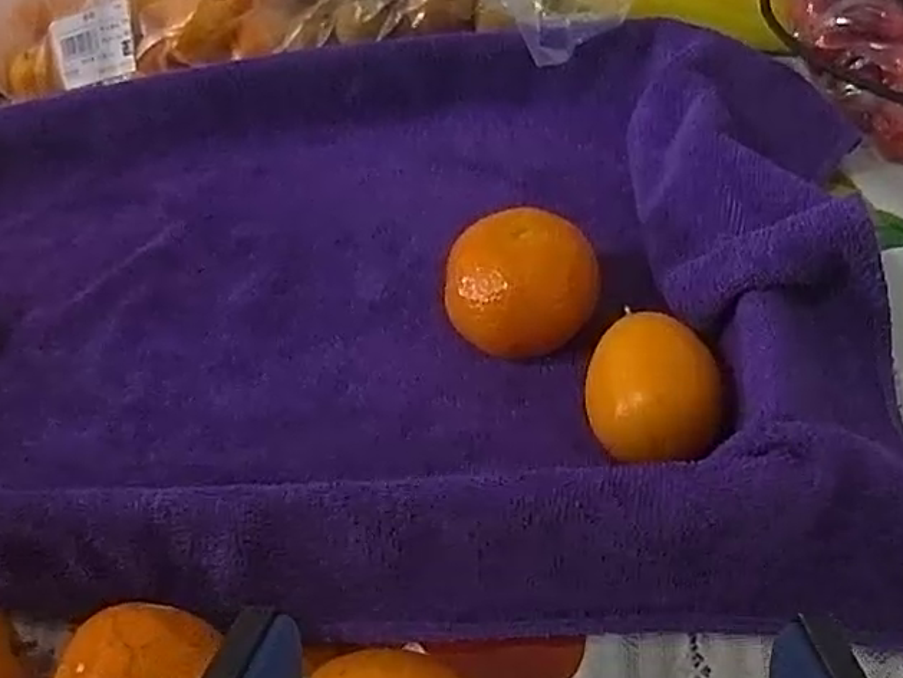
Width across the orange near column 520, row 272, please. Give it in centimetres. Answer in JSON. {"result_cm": 4.0}
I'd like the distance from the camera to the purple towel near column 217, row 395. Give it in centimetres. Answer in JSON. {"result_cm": 23.6}
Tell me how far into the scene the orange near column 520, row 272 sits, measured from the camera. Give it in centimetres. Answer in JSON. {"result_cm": 22.1}
